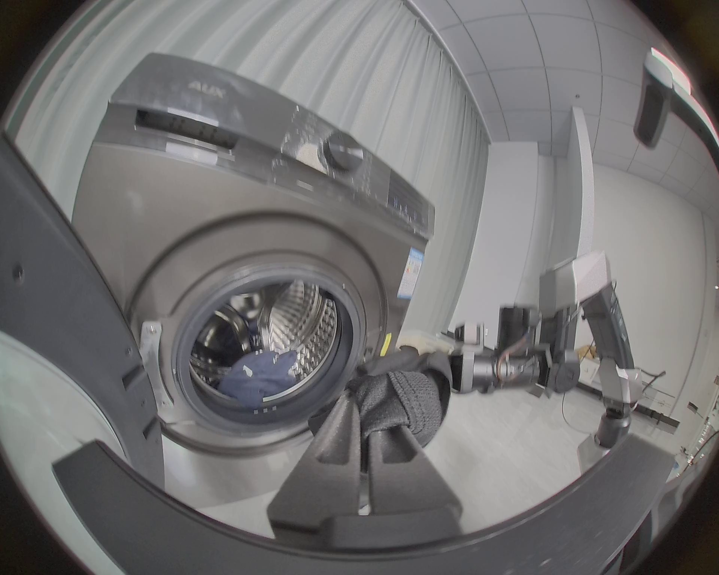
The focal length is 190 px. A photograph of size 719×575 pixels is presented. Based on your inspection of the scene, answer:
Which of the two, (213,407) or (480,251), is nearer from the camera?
(213,407)

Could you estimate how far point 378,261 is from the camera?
365 mm

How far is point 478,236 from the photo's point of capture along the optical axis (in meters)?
2.053

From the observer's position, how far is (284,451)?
1.085ft

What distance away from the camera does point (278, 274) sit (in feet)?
0.804

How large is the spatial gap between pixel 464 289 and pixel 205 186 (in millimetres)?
2414

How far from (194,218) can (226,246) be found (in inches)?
1.93

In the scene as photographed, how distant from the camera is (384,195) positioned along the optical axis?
319mm

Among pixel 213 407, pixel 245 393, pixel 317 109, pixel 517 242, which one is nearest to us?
pixel 213 407

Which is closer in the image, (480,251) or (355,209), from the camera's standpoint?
(355,209)

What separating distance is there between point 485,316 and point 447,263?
863 mm

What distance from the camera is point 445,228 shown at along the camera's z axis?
1.529 m

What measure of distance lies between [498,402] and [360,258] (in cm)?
152.9

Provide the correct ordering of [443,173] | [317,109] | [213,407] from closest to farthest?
[213,407]
[317,109]
[443,173]

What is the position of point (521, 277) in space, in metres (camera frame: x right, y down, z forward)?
(1.790, -0.099, 1.762)

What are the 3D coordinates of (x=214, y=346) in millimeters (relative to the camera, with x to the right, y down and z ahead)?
(-418, 171, 469)

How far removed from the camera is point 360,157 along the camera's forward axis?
0.838ft

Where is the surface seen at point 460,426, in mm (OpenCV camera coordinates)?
(532, 731, 807)

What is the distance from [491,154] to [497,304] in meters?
1.968

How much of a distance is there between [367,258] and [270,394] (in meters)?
0.359

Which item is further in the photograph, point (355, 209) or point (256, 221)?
point (355, 209)

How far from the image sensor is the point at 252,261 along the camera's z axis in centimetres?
22.5

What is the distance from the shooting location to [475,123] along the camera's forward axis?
1.619m
